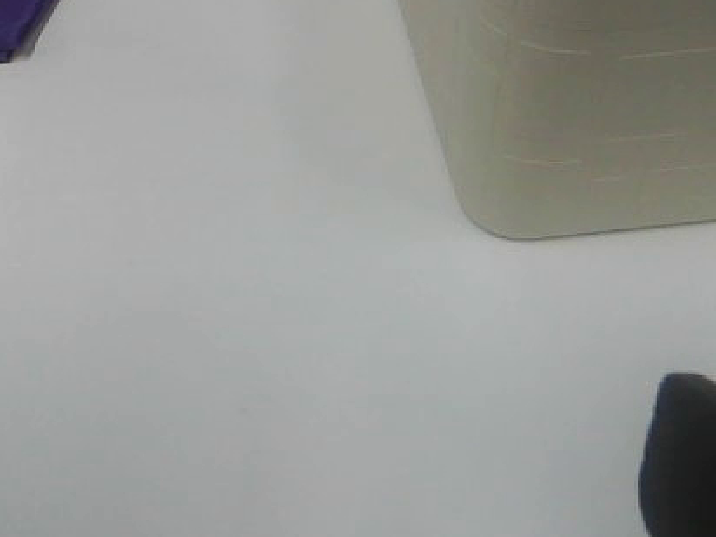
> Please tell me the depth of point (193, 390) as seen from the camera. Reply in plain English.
Looks like 0.397 metres.
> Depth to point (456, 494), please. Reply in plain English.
Depth: 0.375 metres.
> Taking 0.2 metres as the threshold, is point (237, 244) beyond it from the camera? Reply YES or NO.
YES
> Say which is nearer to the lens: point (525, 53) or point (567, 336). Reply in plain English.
Point (525, 53) is nearer the lens.
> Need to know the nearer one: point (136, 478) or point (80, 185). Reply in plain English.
Looks like point (136, 478).
